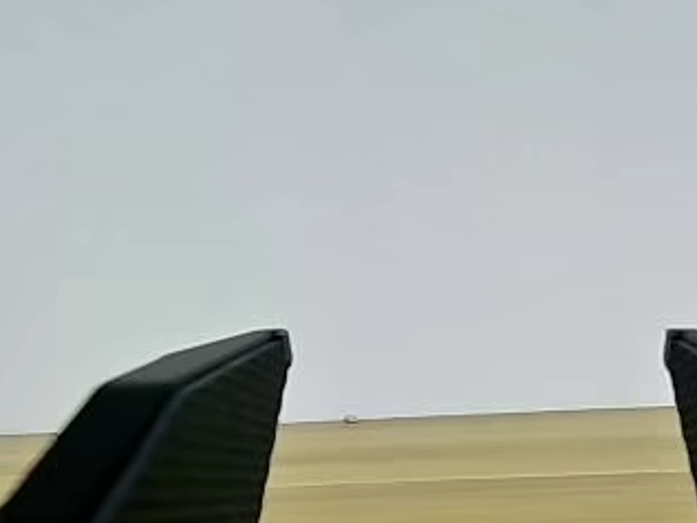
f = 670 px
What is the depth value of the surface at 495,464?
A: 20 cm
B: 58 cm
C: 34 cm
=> B: 58 cm
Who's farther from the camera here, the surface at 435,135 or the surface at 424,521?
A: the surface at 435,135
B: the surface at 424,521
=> A: the surface at 435,135
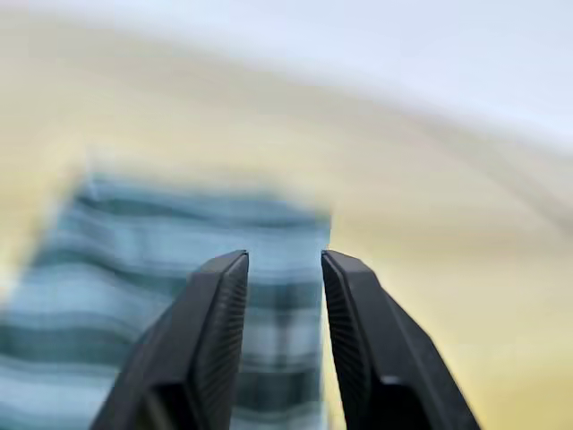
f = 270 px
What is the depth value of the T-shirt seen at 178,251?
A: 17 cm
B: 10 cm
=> A: 17 cm
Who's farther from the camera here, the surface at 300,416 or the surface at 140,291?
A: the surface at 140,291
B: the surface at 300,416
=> A: the surface at 140,291
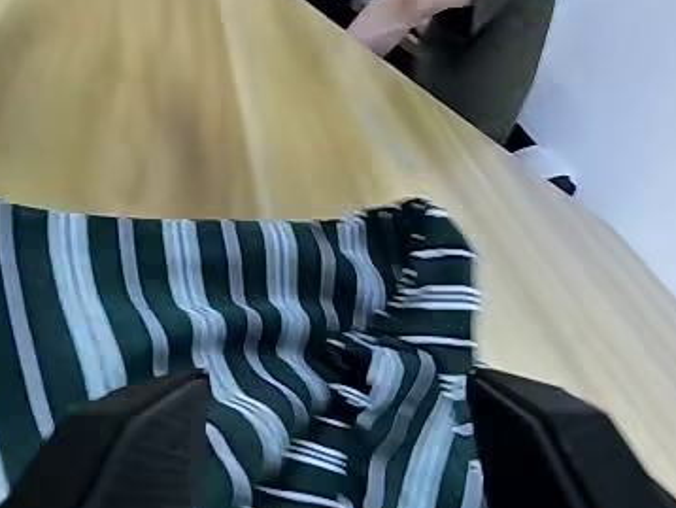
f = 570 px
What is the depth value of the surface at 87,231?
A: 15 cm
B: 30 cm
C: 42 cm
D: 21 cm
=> D: 21 cm
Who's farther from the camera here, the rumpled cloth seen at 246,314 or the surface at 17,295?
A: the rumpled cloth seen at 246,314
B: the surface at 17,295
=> A: the rumpled cloth seen at 246,314
